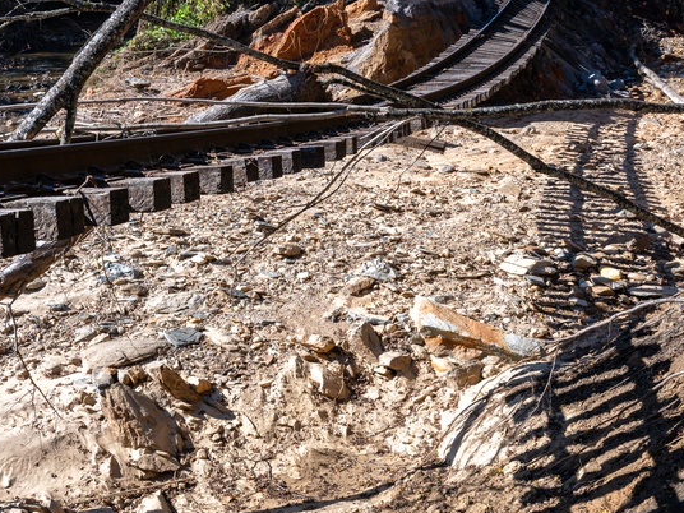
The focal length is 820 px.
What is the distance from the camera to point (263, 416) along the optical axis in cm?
509

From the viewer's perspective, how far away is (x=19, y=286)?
12.5 feet

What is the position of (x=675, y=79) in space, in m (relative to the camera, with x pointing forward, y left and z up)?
(13.88, -5.21, 2.78)

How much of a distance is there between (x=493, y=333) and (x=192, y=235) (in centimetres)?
285

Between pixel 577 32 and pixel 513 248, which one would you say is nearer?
pixel 513 248

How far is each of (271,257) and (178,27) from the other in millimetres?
3924

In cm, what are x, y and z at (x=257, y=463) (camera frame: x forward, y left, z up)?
(479, 50, -123)

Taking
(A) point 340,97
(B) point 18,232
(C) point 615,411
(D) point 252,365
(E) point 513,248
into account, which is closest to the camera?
(B) point 18,232

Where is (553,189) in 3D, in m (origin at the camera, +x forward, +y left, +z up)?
(9.05, -2.20, 0.70)

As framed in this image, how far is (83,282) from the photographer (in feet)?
20.4

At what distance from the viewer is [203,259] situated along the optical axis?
22.1 feet

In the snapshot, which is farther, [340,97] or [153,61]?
[153,61]

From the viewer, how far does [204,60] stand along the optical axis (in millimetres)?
15508

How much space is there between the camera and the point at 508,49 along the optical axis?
45.6 feet

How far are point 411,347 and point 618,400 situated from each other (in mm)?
1709

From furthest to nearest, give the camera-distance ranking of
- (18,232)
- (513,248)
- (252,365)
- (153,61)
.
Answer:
(153,61)
(513,248)
(252,365)
(18,232)

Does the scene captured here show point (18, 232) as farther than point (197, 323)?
No

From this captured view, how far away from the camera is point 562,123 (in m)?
12.2

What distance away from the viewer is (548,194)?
8.83 meters

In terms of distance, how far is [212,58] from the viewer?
15.7 meters

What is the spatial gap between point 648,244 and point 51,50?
2119 cm

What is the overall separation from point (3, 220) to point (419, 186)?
6.50 metres

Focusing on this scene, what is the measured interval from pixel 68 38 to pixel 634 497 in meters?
26.5
